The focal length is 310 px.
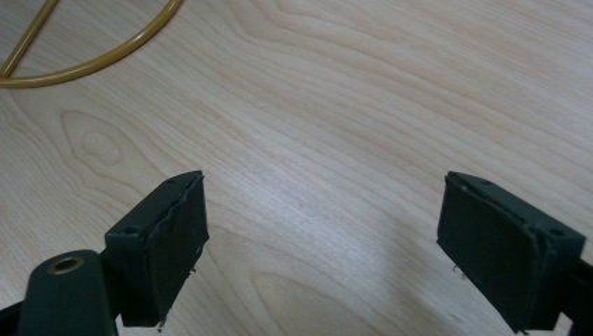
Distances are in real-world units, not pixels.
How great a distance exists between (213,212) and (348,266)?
0.195 feet

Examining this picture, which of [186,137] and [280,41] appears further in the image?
[280,41]

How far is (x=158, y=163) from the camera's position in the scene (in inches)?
5.40

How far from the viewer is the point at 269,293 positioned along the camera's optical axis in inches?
4.49

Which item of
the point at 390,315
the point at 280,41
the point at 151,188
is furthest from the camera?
the point at 280,41

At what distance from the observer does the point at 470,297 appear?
111mm

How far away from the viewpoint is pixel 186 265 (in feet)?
0.266

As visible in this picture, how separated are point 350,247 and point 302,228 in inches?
0.79

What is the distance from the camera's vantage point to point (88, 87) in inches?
6.16

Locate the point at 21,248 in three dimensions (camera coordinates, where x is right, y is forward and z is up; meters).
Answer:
(-0.113, 0.124, -0.033)

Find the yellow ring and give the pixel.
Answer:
(90, 53)

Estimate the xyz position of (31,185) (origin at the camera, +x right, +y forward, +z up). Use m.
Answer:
(-0.119, 0.135, -0.008)

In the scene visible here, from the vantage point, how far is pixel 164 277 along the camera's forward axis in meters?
0.069

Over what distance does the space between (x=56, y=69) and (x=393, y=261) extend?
195mm

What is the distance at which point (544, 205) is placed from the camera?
0.403 ft

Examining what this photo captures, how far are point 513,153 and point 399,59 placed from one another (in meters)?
0.069

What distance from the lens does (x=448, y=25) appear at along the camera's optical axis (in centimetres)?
16.3

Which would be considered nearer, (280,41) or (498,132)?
(498,132)
